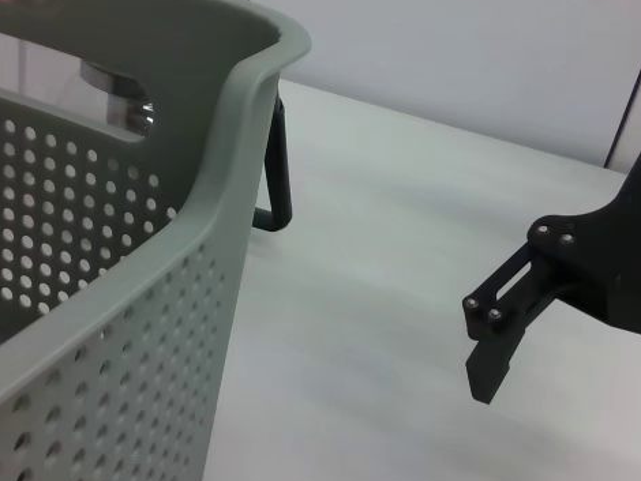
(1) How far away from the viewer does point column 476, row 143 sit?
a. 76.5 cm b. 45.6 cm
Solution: a
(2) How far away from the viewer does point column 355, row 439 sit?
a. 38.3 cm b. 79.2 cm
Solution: a
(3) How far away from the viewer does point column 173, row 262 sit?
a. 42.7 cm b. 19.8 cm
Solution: b
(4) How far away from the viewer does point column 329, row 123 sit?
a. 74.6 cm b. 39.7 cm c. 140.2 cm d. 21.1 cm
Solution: a
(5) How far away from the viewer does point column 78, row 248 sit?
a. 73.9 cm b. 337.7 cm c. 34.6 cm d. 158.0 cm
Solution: c
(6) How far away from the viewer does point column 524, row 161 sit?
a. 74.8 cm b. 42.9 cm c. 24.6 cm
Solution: a
